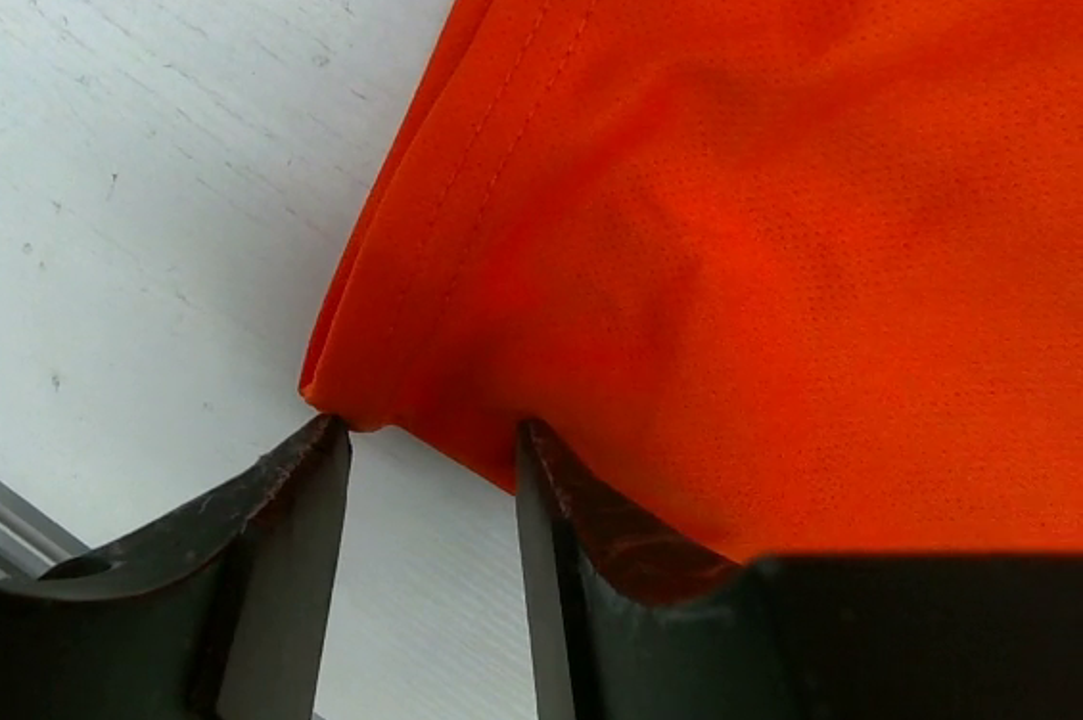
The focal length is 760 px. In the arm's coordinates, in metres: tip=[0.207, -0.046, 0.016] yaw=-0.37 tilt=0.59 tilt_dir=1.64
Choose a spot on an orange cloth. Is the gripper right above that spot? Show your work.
Orange cloth: pixel (727, 200)
Spot straight below the gripper: (434, 425)
Error right in the image ≈ 0.051 m
Error up in the image ≈ 0.048 m
Image right, in the arm's axes = (cos(yaw), sin(yaw)) = (cos(-0.37), sin(-0.37)) = (0.932, -0.362)
Image up, in the arm's axes = (-sin(yaw), cos(yaw)) = (0.362, 0.932)
Move = error right * image right + error up * image up = 0.051 * (0.932, -0.362) + 0.048 * (0.362, 0.932) = (0.065, 0.026) m
Target = tip + move = (0.207, -0.046) + (0.065, 0.026) = (0.272, -0.020) m
Length of the move = sqrt(0.065^2 + 0.026^2) = 0.070 m
Lined up (within 0.02 m)? 0.070 >= 0.02, so no
